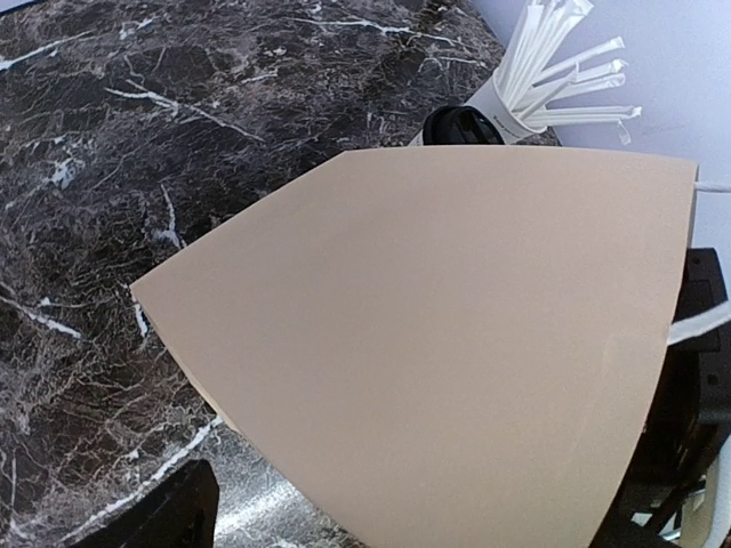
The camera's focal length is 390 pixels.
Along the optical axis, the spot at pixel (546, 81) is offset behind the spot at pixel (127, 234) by 94 mm.
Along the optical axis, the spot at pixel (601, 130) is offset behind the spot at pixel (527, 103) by 211 mm.
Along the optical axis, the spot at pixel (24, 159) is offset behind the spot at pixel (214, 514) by 162 mm.
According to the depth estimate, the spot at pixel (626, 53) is 484 mm from the camera.
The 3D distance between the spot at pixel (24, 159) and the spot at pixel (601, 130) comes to 833 mm.
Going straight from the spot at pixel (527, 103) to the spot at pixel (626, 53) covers 350 mm.
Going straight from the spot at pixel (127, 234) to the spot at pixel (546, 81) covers 461 mm.
